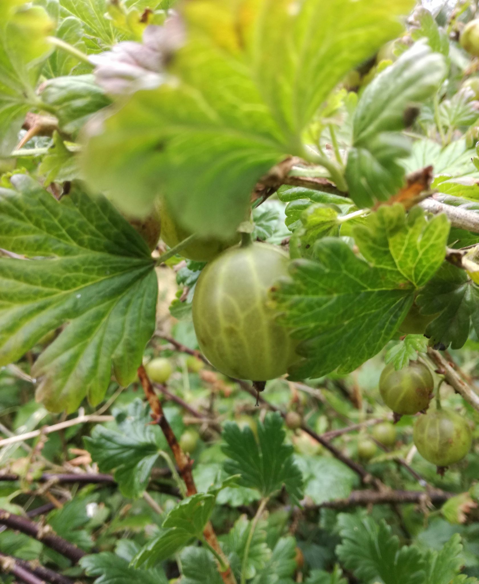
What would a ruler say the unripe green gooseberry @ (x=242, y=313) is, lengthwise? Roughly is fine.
2 cm
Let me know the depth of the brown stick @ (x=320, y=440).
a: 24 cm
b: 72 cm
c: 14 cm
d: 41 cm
a: 24 cm
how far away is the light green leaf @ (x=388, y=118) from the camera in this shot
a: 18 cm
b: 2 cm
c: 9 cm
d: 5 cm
c: 9 cm
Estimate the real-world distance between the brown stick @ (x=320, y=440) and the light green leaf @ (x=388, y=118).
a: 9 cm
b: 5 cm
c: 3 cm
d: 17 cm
d: 17 cm
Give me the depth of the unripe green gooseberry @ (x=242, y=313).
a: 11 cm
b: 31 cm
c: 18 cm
a: 11 cm
